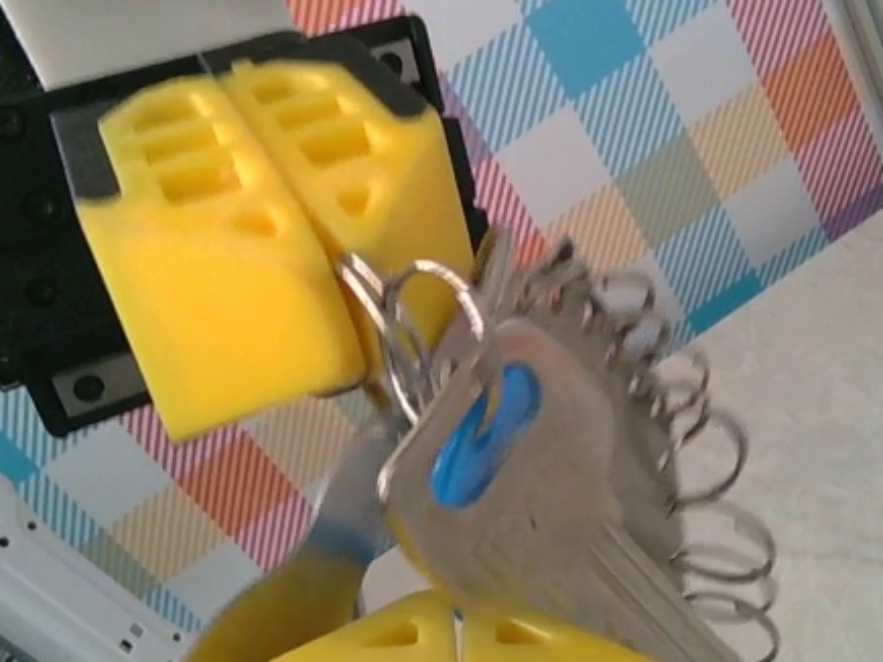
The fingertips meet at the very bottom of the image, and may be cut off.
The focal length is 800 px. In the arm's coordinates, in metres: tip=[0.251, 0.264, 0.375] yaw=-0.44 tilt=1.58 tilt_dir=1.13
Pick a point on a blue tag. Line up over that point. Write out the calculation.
Blue tag: pixel (476, 453)
Going straight down, the gripper lands at: (458, 636)
Gap right in the picture ≈ 0.011 m
Gap up in the picture ≈ 0.010 m
Picture right, in the arm's axes = (cos(yaw), sin(yaw)) = (cos(-0.44), sin(-0.44)) = (0.905, -0.426)
Picture up, in the arm's axes = (-sin(yaw), cos(yaw)) = (0.426, 0.905)
Move = gap right × picture right + gap up × picture up = 0.011 × (0.905, -0.426) + 0.010 × (0.426, 0.905) = (0.014, 0.004) m
Goal = tip + move = (0.251, 0.264) + (0.014, 0.004) = (0.265, 0.268) m
Length of the move = √(0.014² + 0.004²) = 0.015 m
Lined up already (within 0.02 m)? 0.015 < 0.02, so yes
